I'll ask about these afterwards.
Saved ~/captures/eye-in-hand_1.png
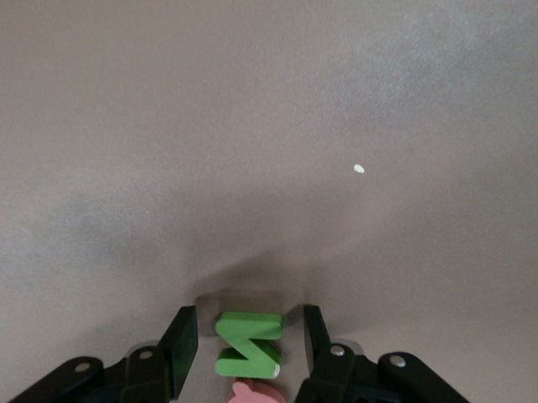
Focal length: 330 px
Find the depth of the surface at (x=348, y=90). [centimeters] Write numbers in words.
fourteen centimetres
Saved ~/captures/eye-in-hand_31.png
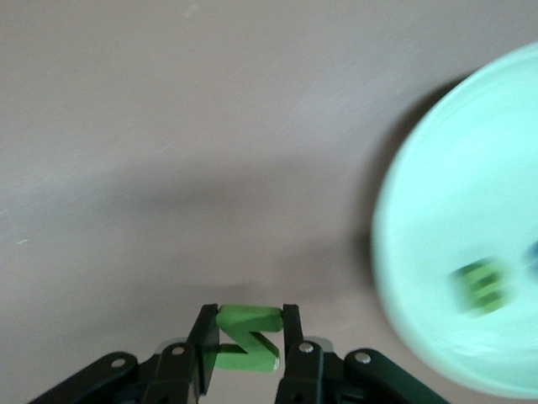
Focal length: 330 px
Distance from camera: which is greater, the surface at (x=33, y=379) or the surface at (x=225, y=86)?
the surface at (x=33, y=379)
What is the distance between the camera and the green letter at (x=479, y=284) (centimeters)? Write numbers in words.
twenty centimetres
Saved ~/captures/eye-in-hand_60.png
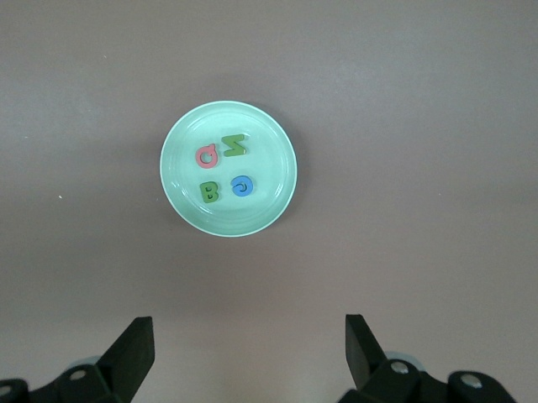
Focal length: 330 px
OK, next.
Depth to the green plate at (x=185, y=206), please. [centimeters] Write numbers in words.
forty-nine centimetres
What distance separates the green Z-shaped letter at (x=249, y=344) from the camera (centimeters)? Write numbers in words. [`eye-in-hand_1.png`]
fifteen centimetres
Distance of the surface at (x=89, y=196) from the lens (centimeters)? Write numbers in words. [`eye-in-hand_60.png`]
fifty-one centimetres
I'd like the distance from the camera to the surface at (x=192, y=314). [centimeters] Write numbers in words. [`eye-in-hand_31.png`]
twenty-one centimetres
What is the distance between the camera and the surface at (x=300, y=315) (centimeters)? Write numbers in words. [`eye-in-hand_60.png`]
fifty-five centimetres
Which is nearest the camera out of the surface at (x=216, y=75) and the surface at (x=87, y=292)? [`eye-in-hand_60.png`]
the surface at (x=216, y=75)
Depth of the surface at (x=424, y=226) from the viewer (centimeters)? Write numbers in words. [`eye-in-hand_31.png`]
twenty centimetres
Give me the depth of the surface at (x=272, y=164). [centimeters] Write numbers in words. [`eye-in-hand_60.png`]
forty-eight centimetres
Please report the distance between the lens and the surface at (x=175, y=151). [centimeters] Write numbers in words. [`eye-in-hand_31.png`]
twenty centimetres
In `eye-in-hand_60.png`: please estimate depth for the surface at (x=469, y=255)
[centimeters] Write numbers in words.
fifty-one centimetres
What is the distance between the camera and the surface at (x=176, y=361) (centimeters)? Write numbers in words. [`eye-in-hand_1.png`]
twelve centimetres
